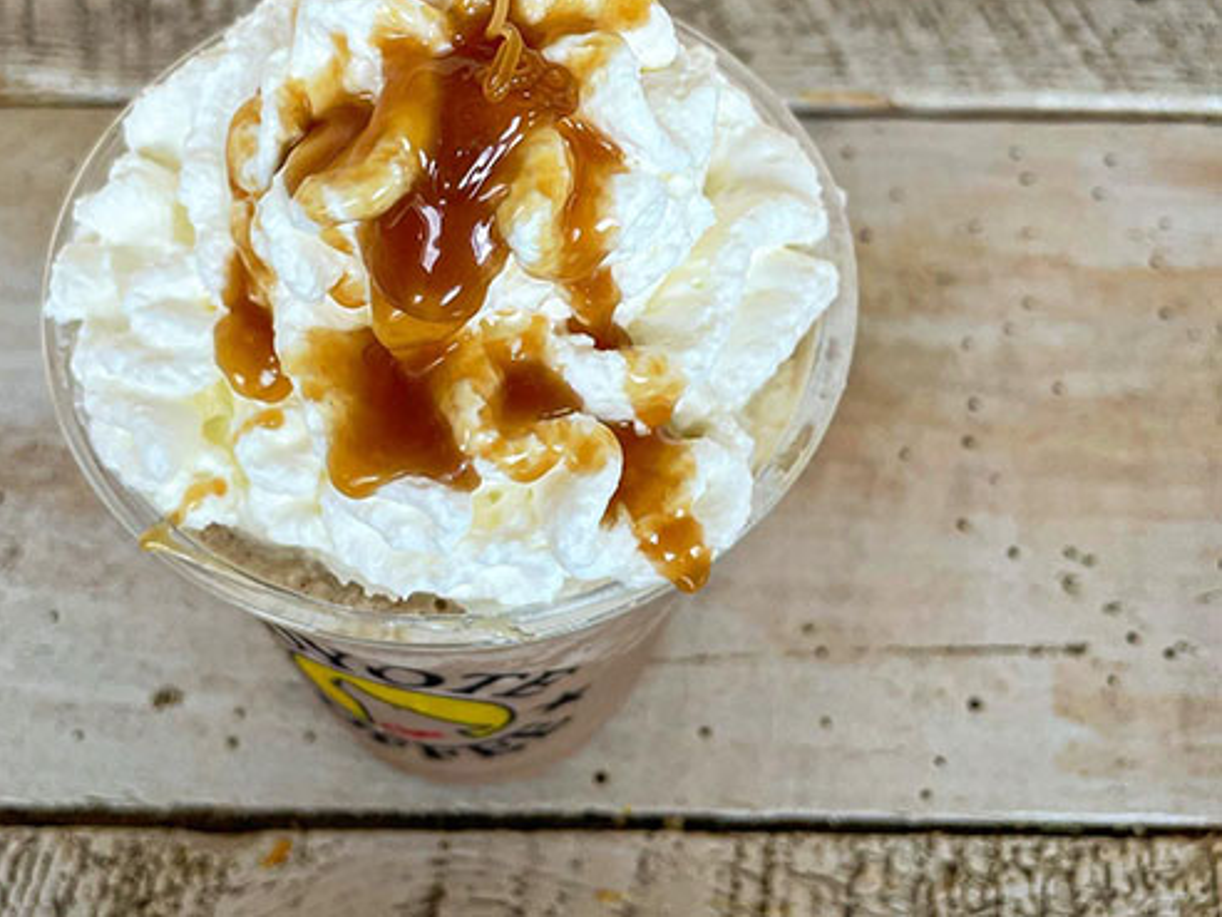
**Question:** distance from the clear plastic cup at (460, 652) to the spot at (311, 177)?
**Answer:** 2.5 inches

**Question:** Looking at this photo, what's the depth of the blended drink at (450, 331)?
**Answer:** 9.8 inches

**Question:** what is distance of the clear plastic cup at (460, 652) to the camera
**Answer:** 10.4 inches

**Question:** How long would a straight line from the cup rim at (458, 622) to the spot at (604, 346) be?
**Answer:** 1.5 inches

**Question:** quick q: the cup rim at (458, 622) farther from cam than the spot at (45, 60)?
**Answer:** Nope

**Question:** Which lies at a shorter distance from the camera: the spot at (604, 346) or the spot at (1148, 11)?
**Answer:** The spot at (604, 346)

**Question:** Not the pixel distance, the real one: how far is the spot at (1148, 11) from the blended drink at (450, 331)?
**Answer:** 7.7 inches

